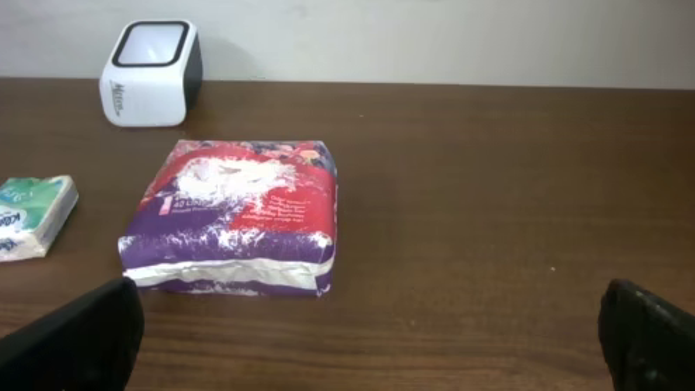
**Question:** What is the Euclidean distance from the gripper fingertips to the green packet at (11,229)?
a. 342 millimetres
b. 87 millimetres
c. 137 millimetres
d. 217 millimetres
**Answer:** a

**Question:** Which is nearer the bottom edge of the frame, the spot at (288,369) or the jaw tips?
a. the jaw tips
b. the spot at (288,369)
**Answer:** b

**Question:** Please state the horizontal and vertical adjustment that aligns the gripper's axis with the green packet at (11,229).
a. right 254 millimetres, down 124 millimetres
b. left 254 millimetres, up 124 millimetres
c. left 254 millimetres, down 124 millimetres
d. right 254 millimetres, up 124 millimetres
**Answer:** c

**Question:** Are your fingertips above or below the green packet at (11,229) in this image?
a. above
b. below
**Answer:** b

